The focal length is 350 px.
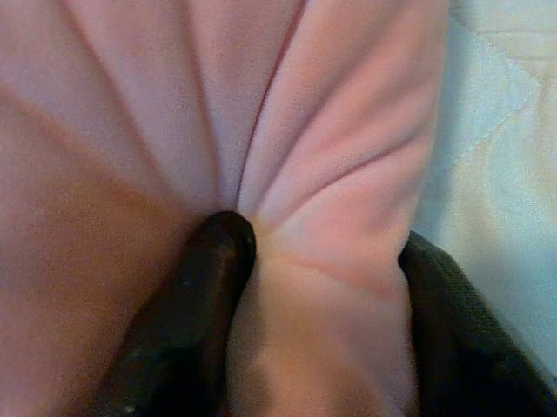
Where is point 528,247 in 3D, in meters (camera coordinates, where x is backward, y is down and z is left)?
(-0.097, 0.011, -0.070)

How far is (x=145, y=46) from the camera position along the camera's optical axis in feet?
0.221

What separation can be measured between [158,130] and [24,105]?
0.023 meters

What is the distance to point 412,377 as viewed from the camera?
0.073 metres

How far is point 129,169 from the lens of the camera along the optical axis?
0.242 ft

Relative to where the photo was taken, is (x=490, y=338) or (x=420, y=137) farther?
(x=420, y=137)

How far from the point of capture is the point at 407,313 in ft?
0.254

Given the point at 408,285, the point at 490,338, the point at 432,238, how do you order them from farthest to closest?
the point at 432,238
the point at 408,285
the point at 490,338

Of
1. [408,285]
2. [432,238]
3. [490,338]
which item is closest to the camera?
[490,338]

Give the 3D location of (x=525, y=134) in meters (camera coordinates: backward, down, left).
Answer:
(-0.105, -0.022, -0.074)

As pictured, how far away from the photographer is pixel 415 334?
0.249ft

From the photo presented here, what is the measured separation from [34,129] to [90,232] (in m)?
0.021

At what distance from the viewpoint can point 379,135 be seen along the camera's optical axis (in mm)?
82

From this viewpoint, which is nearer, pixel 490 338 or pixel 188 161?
pixel 490 338

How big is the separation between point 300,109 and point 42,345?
67 mm

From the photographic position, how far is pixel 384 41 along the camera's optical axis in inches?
3.06

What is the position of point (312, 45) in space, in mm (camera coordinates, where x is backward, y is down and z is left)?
(-73, -34, -7)

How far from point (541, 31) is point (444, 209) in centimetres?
6.4

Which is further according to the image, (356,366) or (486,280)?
(486,280)

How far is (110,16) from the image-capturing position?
6.4cm

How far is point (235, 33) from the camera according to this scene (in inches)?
2.76

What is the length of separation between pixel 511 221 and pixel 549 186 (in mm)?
13

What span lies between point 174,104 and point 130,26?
1.6 centimetres
